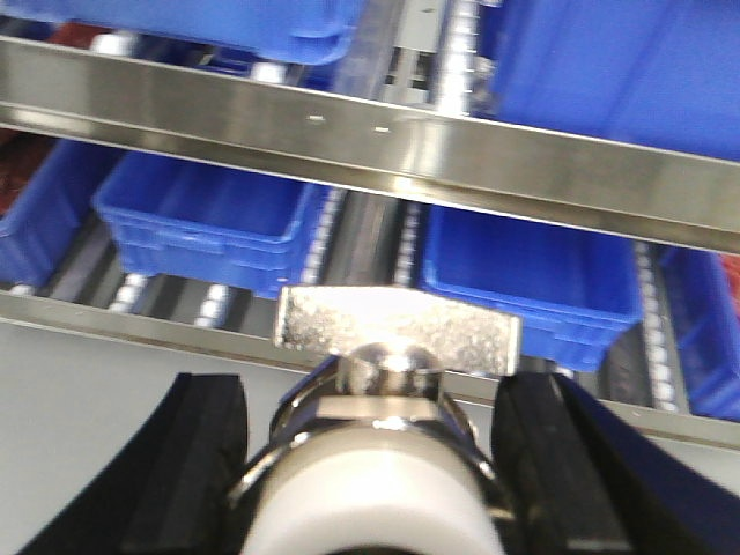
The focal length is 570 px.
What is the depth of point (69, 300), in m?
1.052
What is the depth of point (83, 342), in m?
1.277
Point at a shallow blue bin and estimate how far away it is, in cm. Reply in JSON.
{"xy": [532, 272], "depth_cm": 101.0}
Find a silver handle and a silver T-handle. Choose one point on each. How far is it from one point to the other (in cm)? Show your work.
Silver handle: pixel (396, 330), depth ≈ 9.9 cm
Silver T-handle: pixel (384, 474), depth ≈ 8.9 cm
Offset across the image ≈ 2.1 cm
Depth offset = 9.9 - 8.9 = 1.0 cm
Distance = sqrt(offset across the image^2 + depth offset^2) = sqrt(2.1^2 + 1.0^2) = 2.3 cm
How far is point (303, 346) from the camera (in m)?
0.101
